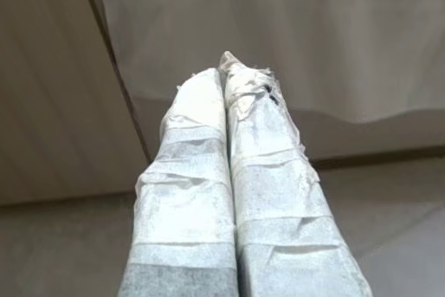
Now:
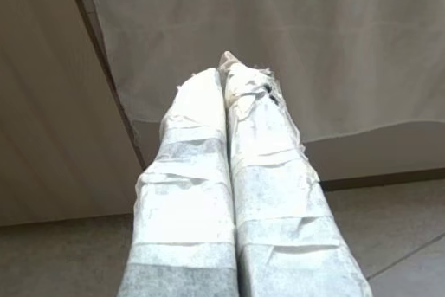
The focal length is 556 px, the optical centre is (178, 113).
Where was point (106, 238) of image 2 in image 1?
[107, 216]
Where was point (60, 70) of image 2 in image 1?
[63, 43]
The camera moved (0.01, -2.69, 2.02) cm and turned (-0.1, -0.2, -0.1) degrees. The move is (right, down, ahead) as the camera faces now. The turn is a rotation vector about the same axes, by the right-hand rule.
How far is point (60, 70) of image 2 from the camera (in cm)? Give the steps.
In image 1: (63, 43)
Lens distortion: small
With the camera's turn undone = (63, 43) rotated by (0.1, 0.2, 0.1) degrees = (65, 42)
Parallax in y = 42 − 70 = -28 px
Pixels from centre = 42 − 113 = -71 px
Depth = (focal length × move down − pixels from centre × move ahead) / parallax = (556 × (-2.69) − (-71) × 2.02) / (-28) = (-1495.64 − (-143.42)) / (-28) = -1352.22 / (-28) = 48.3 cm
